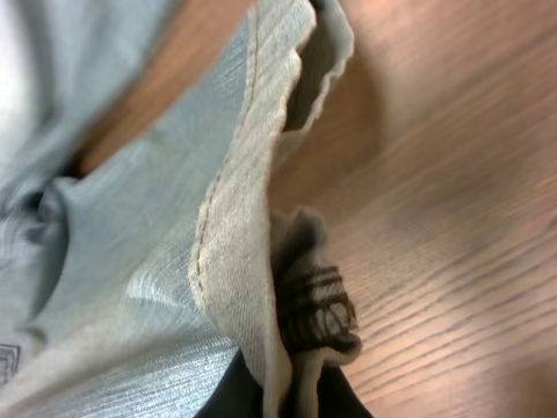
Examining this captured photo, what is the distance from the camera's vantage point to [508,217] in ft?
0.71

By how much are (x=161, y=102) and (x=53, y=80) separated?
0.284ft

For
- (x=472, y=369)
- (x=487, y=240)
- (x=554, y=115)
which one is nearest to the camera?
(x=554, y=115)

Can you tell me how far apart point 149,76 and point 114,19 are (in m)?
0.04

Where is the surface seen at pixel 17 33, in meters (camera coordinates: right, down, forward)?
(-0.181, -0.122, 0.261)

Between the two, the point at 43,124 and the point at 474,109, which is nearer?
the point at 474,109

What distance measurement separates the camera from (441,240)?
232mm

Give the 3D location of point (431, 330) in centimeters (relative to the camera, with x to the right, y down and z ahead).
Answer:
(10.3, 8.1, 25.1)

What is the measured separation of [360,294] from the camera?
257 millimetres

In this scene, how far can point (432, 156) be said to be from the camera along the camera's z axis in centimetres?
21.9

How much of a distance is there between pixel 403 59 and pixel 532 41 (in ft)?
0.21

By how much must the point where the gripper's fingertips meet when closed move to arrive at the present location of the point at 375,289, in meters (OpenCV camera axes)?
(0.065, 0.020, 0.159)

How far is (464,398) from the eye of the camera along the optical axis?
0.850ft

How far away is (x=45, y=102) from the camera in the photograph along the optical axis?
0.28m

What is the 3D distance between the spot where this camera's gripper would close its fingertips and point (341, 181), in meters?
0.16

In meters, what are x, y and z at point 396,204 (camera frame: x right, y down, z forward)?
(0.073, -0.003, 0.233)

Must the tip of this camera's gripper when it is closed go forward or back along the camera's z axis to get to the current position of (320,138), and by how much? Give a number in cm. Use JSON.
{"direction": "forward", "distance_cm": 13.9}

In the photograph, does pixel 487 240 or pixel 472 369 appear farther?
pixel 472 369

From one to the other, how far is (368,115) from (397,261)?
9.5 centimetres

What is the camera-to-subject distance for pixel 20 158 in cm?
30.1

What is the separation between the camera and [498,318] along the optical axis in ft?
0.78

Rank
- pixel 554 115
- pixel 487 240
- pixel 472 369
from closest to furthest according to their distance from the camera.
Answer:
pixel 554 115, pixel 487 240, pixel 472 369

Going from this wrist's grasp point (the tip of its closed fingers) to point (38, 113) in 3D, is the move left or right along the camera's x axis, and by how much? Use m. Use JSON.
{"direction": "left", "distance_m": 0.182}

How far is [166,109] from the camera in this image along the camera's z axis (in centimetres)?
26.0

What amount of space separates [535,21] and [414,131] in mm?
78

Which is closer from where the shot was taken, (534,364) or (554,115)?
(554,115)

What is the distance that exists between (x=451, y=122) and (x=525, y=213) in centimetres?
6.8
